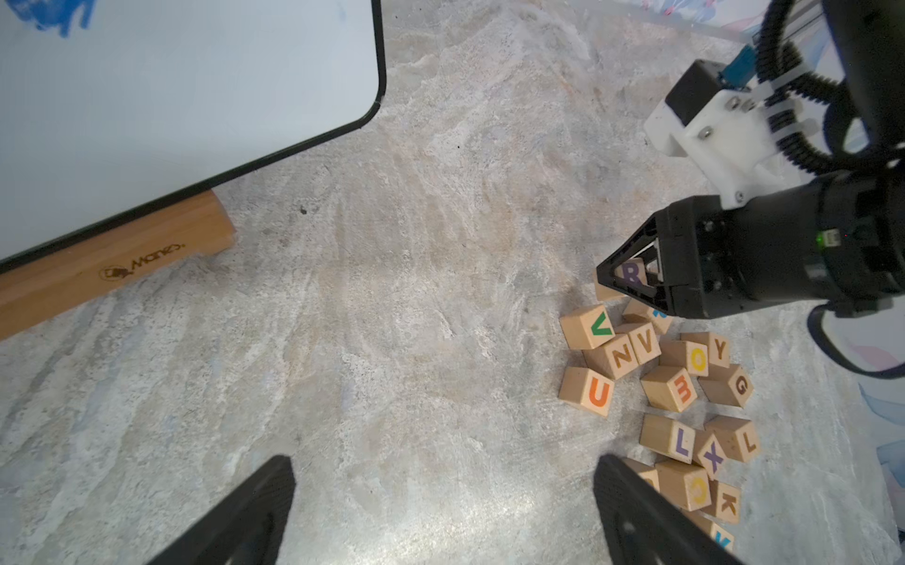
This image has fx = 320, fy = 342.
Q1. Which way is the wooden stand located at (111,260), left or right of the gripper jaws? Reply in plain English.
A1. Relative to my fingers, the wooden stand located at (111,260) is on my left.

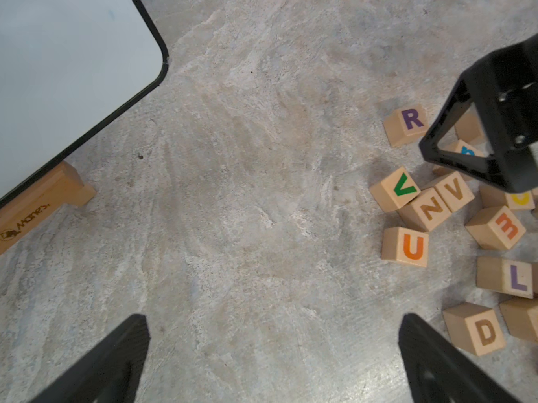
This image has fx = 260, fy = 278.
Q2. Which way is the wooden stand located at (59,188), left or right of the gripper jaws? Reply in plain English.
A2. Relative to my fingers, the wooden stand located at (59,188) is on my left.

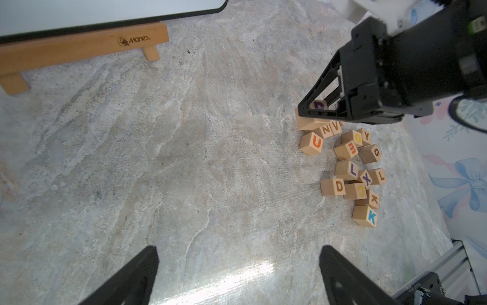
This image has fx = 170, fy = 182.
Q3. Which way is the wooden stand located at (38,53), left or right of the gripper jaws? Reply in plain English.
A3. Relative to my fingers, the wooden stand located at (38,53) is on my left.

